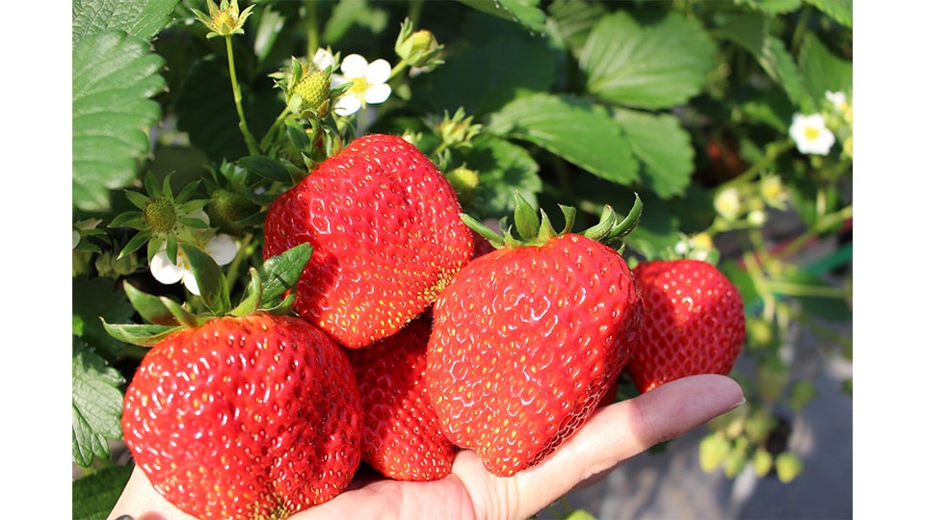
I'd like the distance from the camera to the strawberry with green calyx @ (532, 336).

24.5 cm.

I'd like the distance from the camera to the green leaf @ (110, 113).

22.4 cm.

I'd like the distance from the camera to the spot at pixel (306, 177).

25.2 cm.

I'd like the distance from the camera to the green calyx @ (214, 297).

23.7 cm.

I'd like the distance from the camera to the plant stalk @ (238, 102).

26.0 cm.

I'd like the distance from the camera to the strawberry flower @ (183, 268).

26.0 cm.

